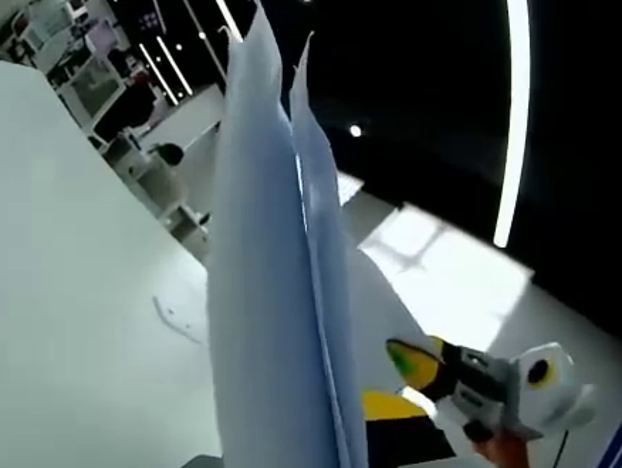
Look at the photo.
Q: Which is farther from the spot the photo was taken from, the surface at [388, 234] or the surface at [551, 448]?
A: the surface at [388, 234]
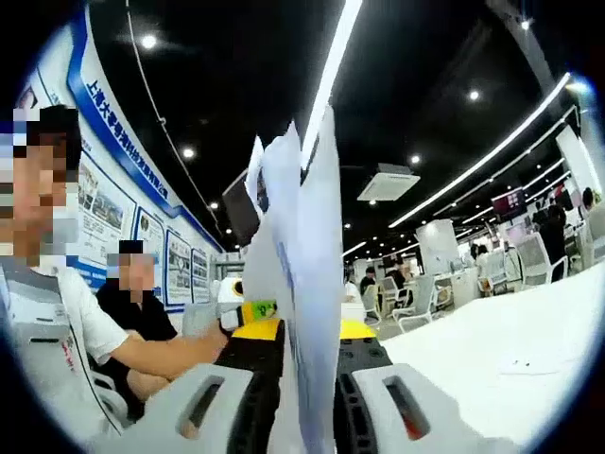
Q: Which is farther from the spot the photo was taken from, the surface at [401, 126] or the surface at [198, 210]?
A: the surface at [198, 210]
